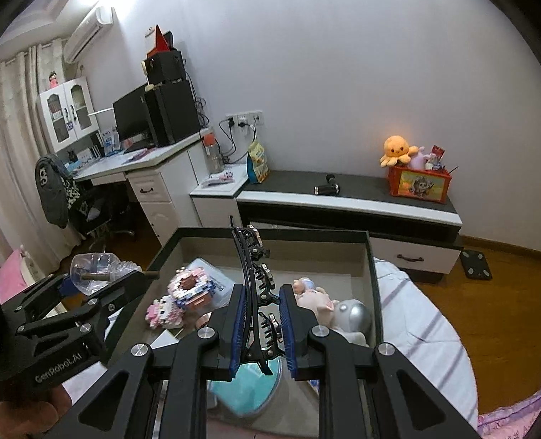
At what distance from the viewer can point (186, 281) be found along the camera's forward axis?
22.4cm

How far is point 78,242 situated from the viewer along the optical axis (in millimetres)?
1746

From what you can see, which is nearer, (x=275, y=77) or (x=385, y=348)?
(x=385, y=348)

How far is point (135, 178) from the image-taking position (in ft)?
3.442

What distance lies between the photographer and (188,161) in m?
1.180

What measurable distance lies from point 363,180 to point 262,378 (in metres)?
1.175

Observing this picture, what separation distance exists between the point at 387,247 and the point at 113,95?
7.900ft

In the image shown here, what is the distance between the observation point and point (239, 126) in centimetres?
126.4

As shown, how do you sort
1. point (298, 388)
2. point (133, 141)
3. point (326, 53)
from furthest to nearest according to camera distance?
point (133, 141) > point (326, 53) > point (298, 388)

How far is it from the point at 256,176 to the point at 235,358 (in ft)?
3.933

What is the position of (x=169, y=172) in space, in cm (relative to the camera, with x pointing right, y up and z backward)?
(-52.4, 25.7, -104.7)

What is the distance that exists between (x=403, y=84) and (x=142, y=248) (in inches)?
82.16

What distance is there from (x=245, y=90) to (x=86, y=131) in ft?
5.842

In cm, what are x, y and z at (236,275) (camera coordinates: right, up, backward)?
(-4.7, -7.7, -29.5)

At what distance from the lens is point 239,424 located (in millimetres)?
134

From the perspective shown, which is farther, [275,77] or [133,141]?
[133,141]

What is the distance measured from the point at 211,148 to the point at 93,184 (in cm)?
97.3

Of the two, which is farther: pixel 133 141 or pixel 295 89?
pixel 133 141

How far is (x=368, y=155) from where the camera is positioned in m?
1.119

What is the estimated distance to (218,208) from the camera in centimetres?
120.5

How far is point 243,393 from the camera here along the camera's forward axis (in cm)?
13.8

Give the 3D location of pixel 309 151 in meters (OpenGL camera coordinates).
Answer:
(0.230, 0.401, -1.234)

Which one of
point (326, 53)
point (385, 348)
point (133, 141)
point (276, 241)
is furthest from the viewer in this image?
point (133, 141)
